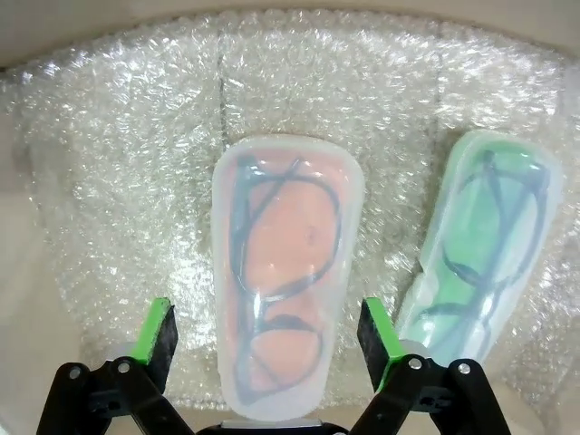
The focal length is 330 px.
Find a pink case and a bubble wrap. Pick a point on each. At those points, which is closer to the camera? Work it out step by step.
Pink case: pixel (285, 298), depth ≈ 17.4 cm
Bubble wrap: pixel (118, 163), depth ≈ 14.6 cm
Depths: 14.6 < 17.4
Answer: bubble wrap
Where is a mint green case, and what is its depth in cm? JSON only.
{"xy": [489, 246], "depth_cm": 13.6}
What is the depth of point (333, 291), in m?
0.17
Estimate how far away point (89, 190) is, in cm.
15.2
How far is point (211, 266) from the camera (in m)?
0.17
